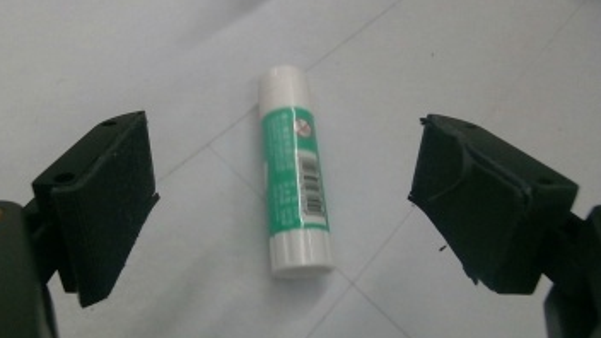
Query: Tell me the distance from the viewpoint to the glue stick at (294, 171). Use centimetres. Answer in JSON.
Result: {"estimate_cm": 15.2}
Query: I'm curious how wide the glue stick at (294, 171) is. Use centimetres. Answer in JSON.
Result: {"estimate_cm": 2.3}
